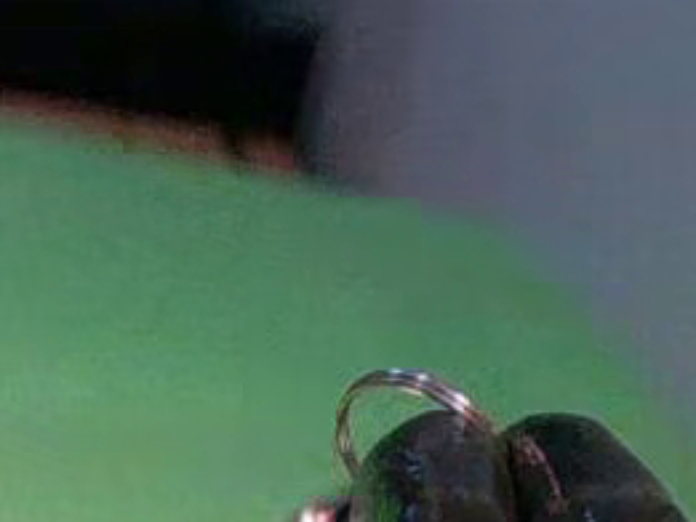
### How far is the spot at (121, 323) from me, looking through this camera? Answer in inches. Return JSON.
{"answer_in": 18.0}

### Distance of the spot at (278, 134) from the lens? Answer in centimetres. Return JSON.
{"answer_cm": 96.6}

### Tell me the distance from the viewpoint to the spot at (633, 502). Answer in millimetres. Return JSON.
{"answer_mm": 74}

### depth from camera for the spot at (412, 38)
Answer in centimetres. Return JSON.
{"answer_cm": 81.9}

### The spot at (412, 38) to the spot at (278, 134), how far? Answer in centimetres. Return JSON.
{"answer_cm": 18.9}

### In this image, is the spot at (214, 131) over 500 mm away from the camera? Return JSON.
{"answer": true}

